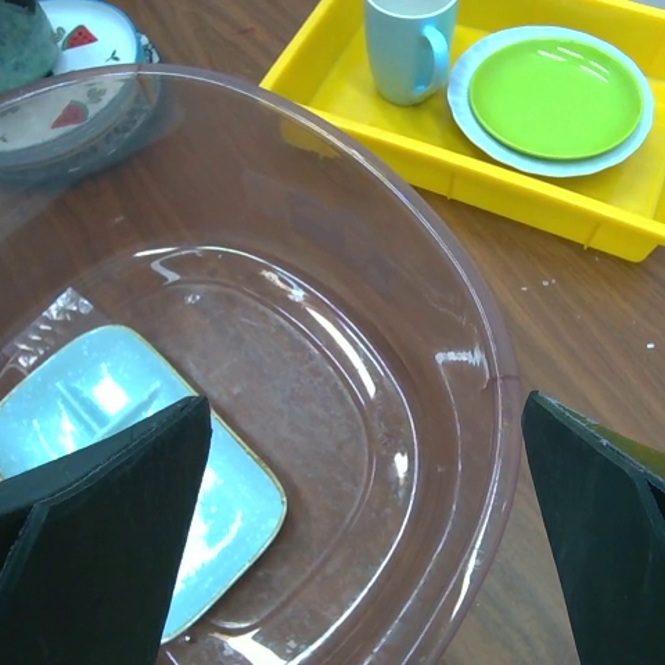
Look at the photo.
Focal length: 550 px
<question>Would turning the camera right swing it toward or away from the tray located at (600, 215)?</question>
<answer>toward</answer>
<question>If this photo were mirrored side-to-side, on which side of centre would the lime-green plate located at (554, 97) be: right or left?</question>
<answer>left</answer>
